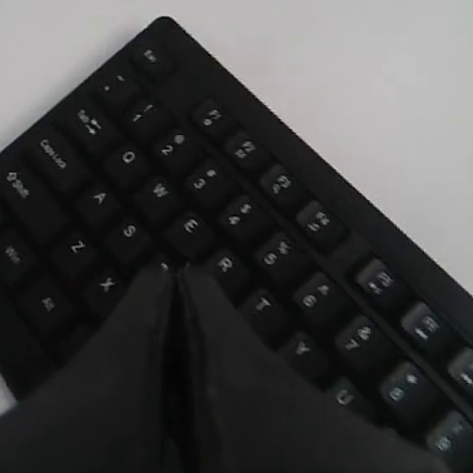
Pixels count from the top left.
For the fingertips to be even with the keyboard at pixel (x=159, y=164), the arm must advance 127 mm.
